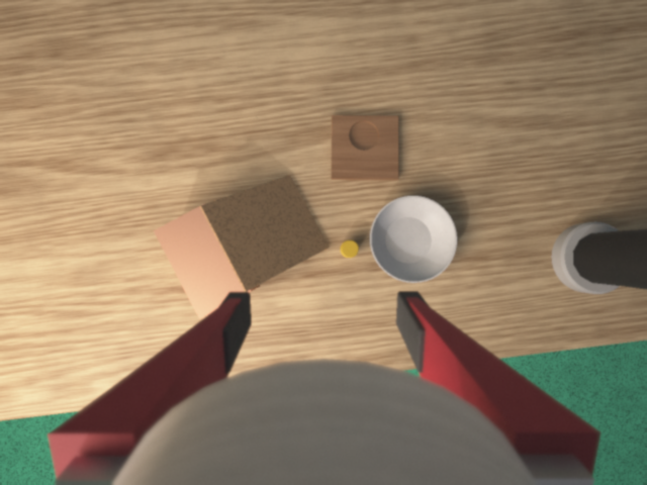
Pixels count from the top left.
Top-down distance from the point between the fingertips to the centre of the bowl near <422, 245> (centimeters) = 12
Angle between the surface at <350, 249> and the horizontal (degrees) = 0
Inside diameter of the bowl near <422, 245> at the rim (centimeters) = 10
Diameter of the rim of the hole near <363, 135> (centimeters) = 4
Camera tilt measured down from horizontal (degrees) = 88
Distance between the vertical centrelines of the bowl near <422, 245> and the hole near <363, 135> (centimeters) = 15
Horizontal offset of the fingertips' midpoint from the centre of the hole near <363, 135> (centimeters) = 19
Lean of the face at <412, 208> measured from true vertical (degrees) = 53
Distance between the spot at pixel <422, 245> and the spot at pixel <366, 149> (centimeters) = 14
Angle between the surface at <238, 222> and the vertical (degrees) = 58
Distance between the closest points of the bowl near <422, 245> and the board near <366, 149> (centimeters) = 3
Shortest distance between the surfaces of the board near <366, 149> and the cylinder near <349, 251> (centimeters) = 8
